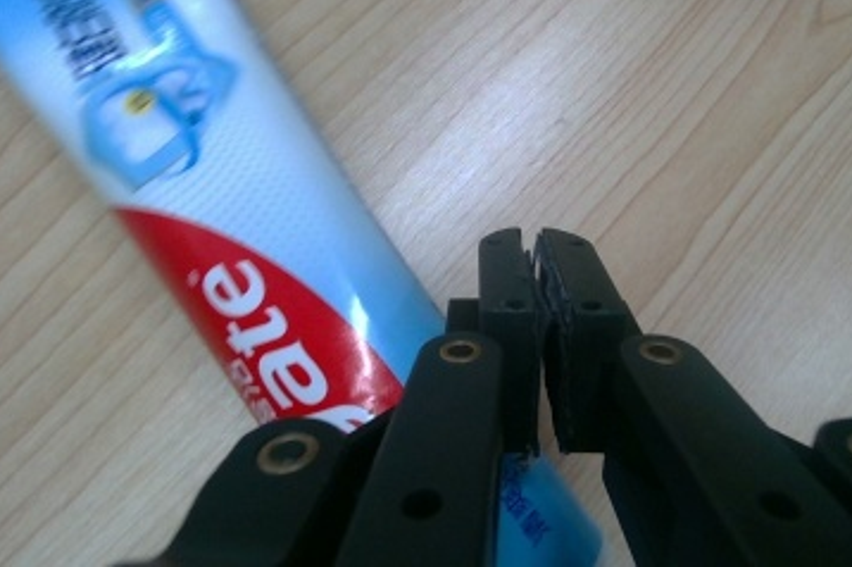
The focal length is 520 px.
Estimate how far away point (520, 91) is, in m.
0.14
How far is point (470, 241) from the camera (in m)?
0.13
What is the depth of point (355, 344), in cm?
10.0
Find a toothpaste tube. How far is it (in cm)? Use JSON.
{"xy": [158, 96], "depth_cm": 10.0}
